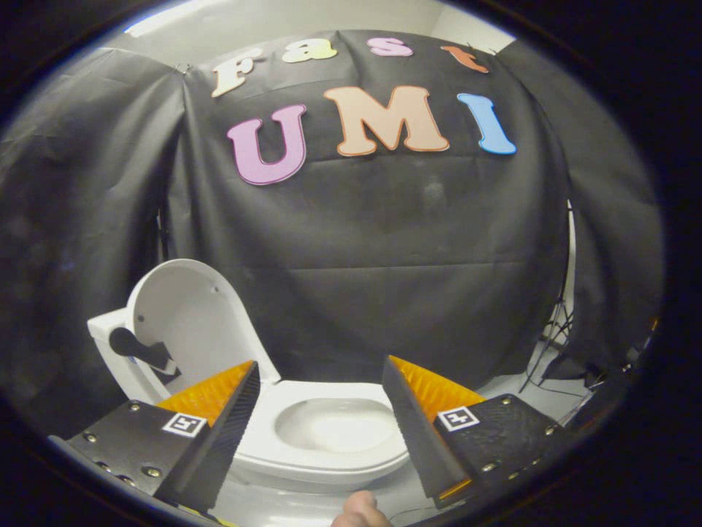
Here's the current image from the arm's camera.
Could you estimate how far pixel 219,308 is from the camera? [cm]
46.1
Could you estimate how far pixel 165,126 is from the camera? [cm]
57.0
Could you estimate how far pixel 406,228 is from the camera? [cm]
69.4
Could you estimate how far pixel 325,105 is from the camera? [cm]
62.7
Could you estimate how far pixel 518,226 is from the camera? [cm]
62.8
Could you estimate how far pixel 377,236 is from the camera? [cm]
71.0
